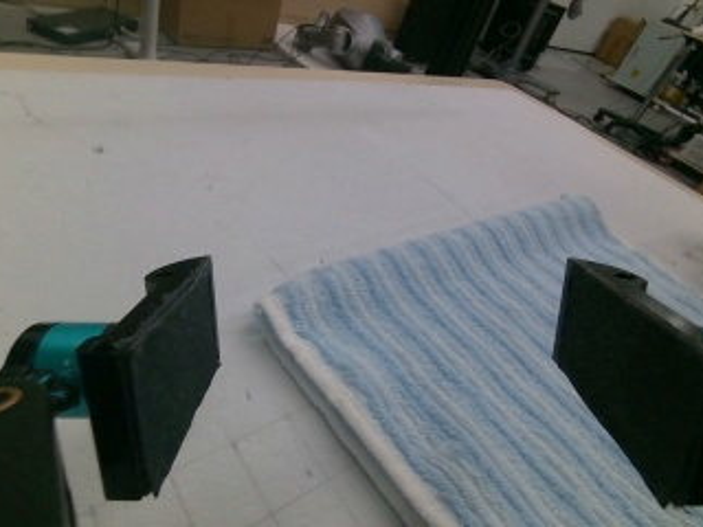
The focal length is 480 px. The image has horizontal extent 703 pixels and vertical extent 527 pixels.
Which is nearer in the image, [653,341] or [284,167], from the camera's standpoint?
[653,341]

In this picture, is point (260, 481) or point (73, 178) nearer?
point (260, 481)

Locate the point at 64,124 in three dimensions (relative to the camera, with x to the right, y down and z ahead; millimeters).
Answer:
(-152, -74, 247)

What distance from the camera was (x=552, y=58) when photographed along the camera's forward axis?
4110mm

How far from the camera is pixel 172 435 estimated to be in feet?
0.24

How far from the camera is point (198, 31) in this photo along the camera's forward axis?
2.15 m

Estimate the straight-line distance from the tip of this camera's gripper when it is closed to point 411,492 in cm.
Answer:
7.3

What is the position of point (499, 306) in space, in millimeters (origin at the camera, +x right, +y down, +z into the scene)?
(74, 21, 240)

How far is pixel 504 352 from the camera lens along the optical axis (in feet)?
0.70

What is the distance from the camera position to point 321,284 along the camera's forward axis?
0.656ft

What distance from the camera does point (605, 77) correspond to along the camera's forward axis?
163.10 inches

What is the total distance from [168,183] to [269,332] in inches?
4.17

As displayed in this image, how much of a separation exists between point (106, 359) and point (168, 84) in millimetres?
305

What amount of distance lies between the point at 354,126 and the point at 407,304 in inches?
7.52

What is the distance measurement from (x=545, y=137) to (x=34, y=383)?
0.52m

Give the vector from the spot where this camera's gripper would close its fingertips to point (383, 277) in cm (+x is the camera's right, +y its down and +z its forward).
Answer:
(0.8, -0.1, 10.8)

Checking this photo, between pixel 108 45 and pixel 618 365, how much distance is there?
90.42 inches

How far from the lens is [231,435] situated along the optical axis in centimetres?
14.5

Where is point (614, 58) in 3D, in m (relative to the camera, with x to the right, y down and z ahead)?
(2.351, -1.841, 4.295)

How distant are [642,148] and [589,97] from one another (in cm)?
62.7

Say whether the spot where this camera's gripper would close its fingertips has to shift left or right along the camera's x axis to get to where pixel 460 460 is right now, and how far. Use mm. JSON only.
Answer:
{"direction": "right", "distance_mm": 30}

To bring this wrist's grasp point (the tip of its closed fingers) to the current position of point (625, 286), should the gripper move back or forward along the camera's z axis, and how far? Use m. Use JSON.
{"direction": "back", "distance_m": 0.030}

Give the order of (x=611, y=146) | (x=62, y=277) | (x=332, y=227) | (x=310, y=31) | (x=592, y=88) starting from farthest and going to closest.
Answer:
(x=592, y=88) > (x=310, y=31) > (x=611, y=146) > (x=332, y=227) > (x=62, y=277)

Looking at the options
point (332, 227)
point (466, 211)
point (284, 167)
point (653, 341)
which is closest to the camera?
point (653, 341)

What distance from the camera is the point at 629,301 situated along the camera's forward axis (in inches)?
3.13

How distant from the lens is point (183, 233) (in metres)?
0.21
